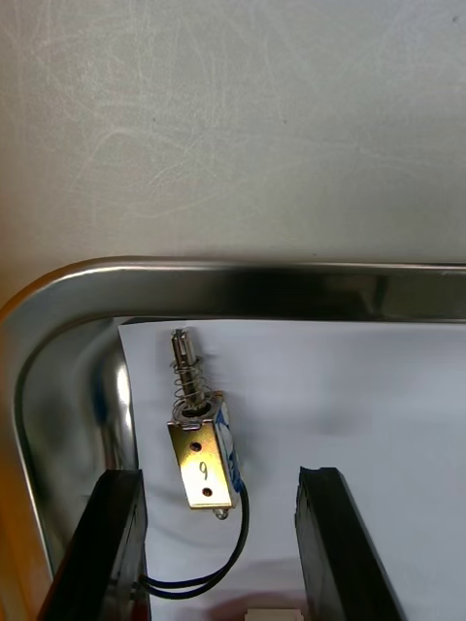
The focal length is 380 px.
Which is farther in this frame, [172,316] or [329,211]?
[329,211]

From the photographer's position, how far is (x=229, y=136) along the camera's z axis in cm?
9.2

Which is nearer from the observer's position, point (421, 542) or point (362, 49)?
point (362, 49)

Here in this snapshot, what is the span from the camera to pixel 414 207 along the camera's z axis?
9.6cm

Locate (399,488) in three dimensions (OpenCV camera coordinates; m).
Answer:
(0.057, 0.061, 0.123)

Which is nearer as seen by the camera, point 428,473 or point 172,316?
point 172,316

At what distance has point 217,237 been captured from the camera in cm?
10.0

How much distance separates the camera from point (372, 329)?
10.5 centimetres

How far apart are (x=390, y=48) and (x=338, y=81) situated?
0.043 feet

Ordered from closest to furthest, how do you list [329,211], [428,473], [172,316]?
[172,316], [329,211], [428,473]

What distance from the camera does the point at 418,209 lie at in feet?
0.314

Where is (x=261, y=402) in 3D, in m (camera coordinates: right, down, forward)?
(0.011, 0.030, 0.114)

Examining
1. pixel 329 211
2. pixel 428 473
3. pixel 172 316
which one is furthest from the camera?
pixel 428 473

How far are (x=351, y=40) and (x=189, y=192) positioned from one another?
1.97 inches

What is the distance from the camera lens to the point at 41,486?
94mm

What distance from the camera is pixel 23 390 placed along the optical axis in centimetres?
8.4

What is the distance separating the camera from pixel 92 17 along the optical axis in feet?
0.278

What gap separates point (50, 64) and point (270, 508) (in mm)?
143

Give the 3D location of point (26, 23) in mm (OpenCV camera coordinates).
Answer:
(-45, -63, 85)

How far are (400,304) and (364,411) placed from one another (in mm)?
54

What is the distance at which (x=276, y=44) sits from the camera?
0.085 meters

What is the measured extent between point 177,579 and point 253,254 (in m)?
0.125

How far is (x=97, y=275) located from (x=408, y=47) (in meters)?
0.085
